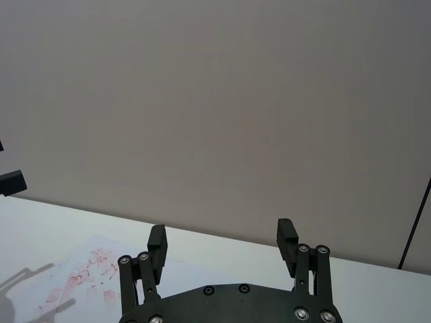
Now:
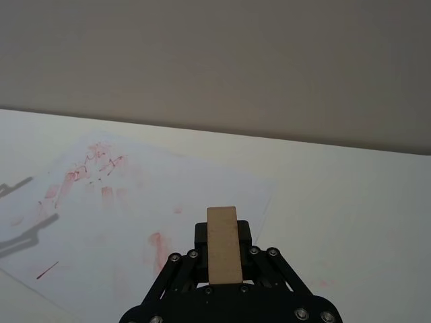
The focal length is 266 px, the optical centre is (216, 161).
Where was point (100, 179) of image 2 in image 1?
[102, 283]
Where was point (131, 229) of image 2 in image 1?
out of view
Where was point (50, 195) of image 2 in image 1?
[52, 298]
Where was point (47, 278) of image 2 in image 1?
out of view
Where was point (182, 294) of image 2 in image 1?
on the gripper
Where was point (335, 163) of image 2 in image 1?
hidden
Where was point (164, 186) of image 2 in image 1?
[162, 290]
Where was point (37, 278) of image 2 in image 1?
out of view
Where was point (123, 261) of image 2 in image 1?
out of view
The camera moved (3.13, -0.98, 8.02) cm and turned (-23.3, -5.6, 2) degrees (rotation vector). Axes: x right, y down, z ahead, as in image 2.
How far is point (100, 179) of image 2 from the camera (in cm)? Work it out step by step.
Same point in image 1: (102, 283)
Lens distortion: small
With the camera's turn undone = (102, 283) rotated by (23.3, 5.6, -2) degrees = (143, 168)
Shift in x = 143 - 100 = 43 px
Pixels from centre = 143 - 216 = -73 px
Depth = (focal length * move right - pixels from centre * move ahead) / shift = (266 * 3.13 - (-73) * 8.02) / 43 = (832.58 - (-585.46)) / 43 = 1418.04 / 43 = 33.0 cm
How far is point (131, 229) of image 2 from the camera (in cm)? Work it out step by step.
Same point in image 1: out of view, so can't triangulate
Estimated depth ~ 28.8 cm
